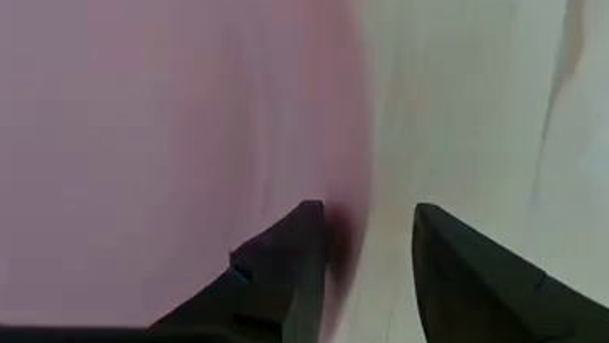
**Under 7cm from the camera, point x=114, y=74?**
no

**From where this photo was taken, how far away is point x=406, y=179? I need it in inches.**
approximately 5.5in

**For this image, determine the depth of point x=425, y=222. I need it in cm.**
approximately 9.6cm

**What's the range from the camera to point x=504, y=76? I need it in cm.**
approximately 13.9cm

